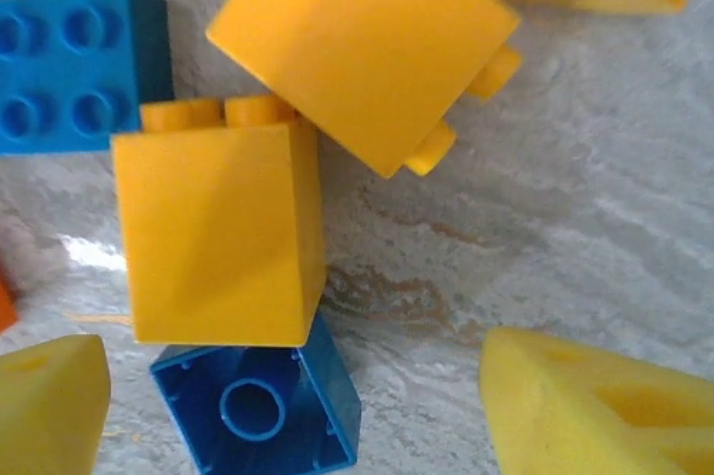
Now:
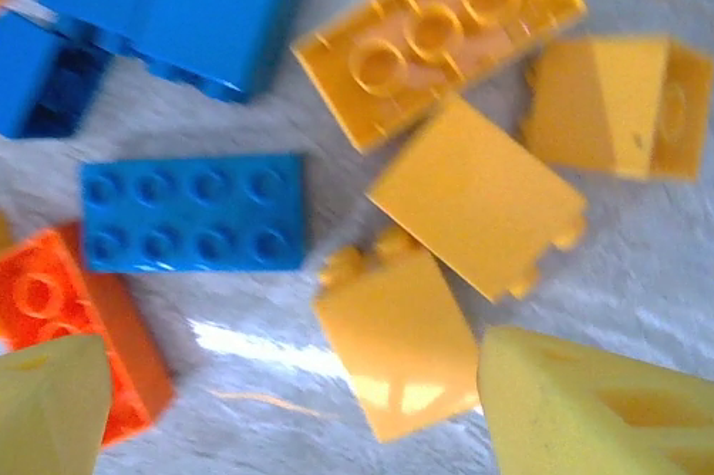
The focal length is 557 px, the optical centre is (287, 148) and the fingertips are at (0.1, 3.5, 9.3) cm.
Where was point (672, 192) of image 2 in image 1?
[650, 32]
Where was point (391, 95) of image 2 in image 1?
out of view
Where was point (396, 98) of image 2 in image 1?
out of view
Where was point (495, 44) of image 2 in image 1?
out of view
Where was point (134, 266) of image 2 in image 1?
out of view
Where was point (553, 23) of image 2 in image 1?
out of view
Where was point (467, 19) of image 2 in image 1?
out of view
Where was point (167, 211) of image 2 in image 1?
out of view
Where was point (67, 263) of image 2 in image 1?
out of view
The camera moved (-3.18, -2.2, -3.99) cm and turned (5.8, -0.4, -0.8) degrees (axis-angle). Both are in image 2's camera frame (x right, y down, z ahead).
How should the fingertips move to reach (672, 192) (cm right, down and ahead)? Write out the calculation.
In image 1: (650, 32)
Lens distortion: small
With the camera's turn undone = (650, 32) rotated by (-5.8, 0.4, 0.8) degrees = (651, 94)
Parallax in y = 94 - 192 = -98 px
Pixels from centre = 94 - 148 = -54 px
Depth = (focal length * move down - pixels from centre * move ahead) / parallax = (557 * (-2.2) - (-54) * (-3.99)) / (-98) = (-1225.4 - 215.46) / (-98) = -1440.86 / (-98) = 14.7 cm
Right of the camera = (x - centre x) * depth / focal length = (672 - 287) * 14.7 / 557 = 10.2 cm
Down from the camera = (y - centre y) * depth / focal length = (192 - 148) * 14.7 / 557 = 1.2 cm
From the fingertips = (right, down, depth) - fingertips = (10.2, 1.2, 14.7) - (0.1, 3.5, 9.3) = (10.1, -2.3, 5.4) cm
If I closed now, would that point be between the fingertips? no
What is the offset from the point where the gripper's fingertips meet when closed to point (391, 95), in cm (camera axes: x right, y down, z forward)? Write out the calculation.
In image 1: out of view, so can't triangulate
Depth by eye ≈ 14.2 cm
Right of the camera = (x - centre x) * depth / focal length = (391 - 287) * 14.2 / 557 = 2.7 cm
Down from the camera = (y - centre y) * depth / focal length = (95 - 148) * 14.2 / 557 = -1.4 cm
From the fingertips = (right, down, depth) - fingertips = (2.7, -1.4, 14.2) - (0.1, 3.5, 9.3) = (2.6, -4.9, 4.9) cm
If I closed now, would that point be between the fingertips? no
